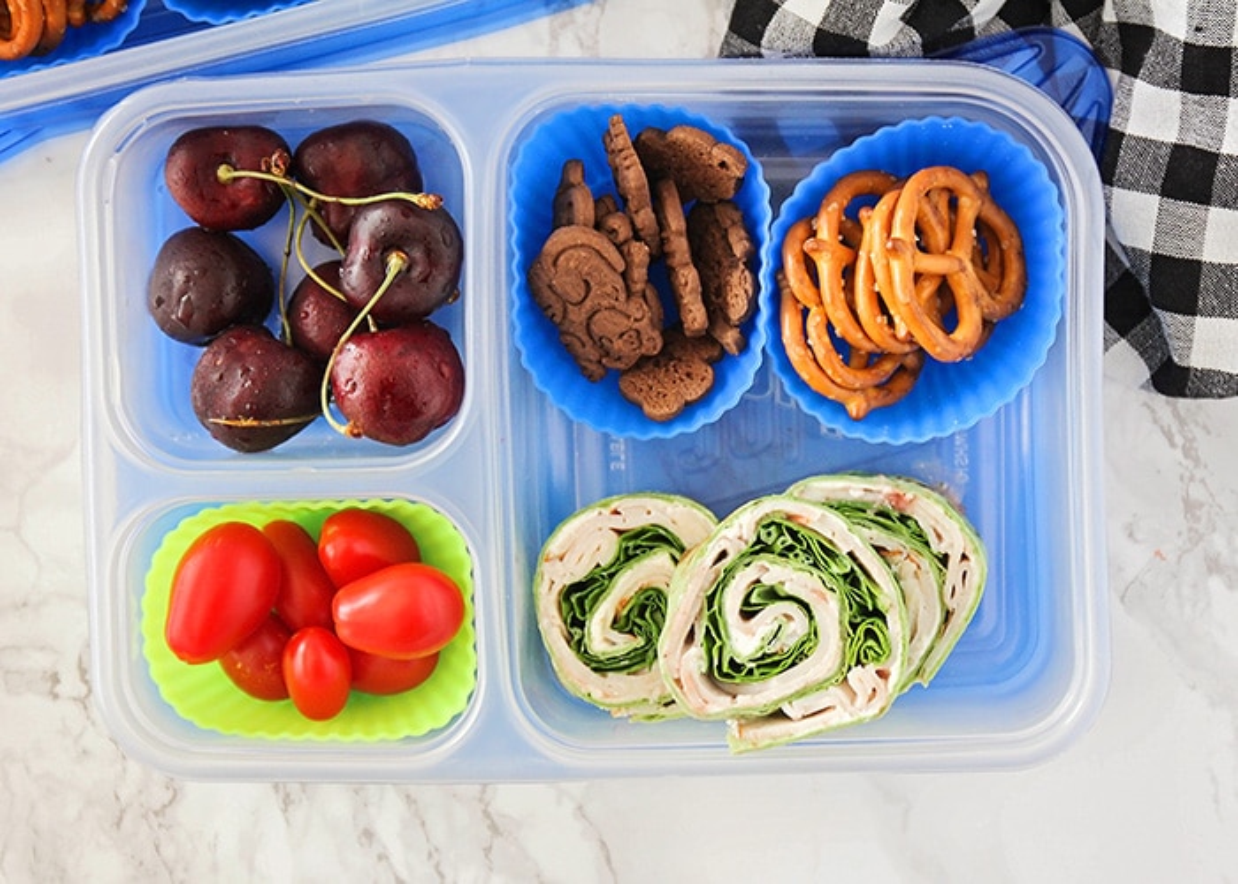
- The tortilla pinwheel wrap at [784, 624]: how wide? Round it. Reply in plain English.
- The breadth of the tortilla pinwheel wrap at [784, 624] is about 5 centimeters.
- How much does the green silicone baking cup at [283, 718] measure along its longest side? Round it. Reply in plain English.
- The longest visible dimension of the green silicone baking cup at [283, 718] is 7 centimeters.
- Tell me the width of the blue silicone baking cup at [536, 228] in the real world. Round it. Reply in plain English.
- The real width of the blue silicone baking cup at [536, 228] is roughly 7 centimeters.
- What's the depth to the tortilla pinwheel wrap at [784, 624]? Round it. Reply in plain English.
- Relative to the camera, the tortilla pinwheel wrap at [784, 624] sits at a depth of 40 centimeters.
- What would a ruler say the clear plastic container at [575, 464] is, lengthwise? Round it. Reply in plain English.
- Taking its longest dimension, the clear plastic container at [575, 464] measures about 22 centimeters.
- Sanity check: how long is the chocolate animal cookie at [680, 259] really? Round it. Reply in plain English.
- At full length, the chocolate animal cookie at [680, 259] measures close to 3 centimeters.
